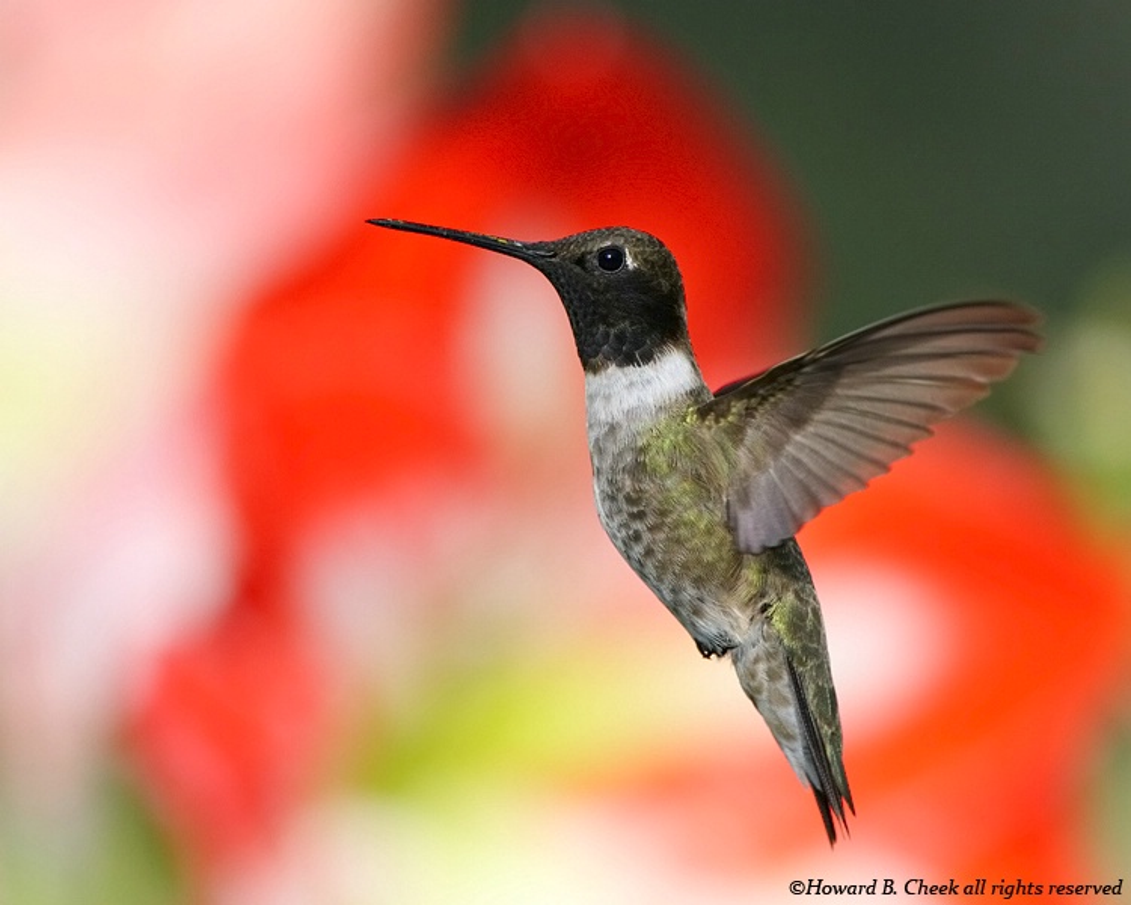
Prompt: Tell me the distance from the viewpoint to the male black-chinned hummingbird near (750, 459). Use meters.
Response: 0.224m

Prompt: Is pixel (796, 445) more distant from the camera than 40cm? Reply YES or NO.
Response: NO

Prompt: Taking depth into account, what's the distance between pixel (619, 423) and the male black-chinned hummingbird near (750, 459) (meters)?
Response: 0.018m

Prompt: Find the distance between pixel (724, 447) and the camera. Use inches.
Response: 8.8in

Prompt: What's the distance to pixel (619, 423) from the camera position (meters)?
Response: 0.212m

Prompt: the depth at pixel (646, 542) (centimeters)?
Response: 21.0cm

